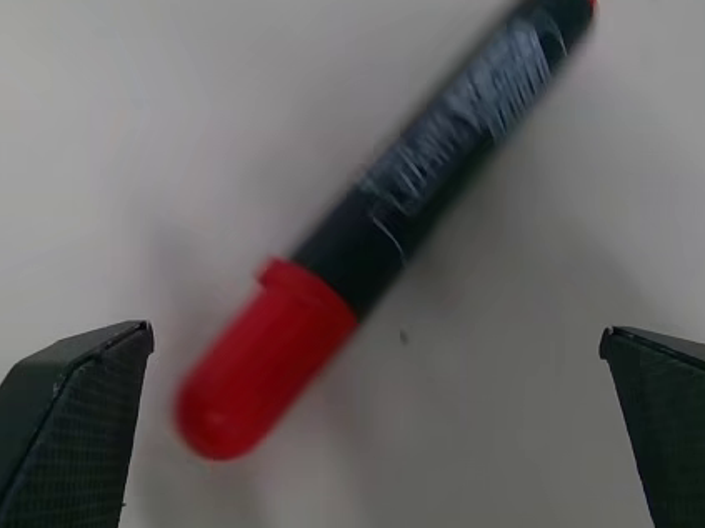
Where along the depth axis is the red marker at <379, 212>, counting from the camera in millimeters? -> 117 mm
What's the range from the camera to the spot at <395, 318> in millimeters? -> 125 mm
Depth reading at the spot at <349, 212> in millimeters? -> 117 mm
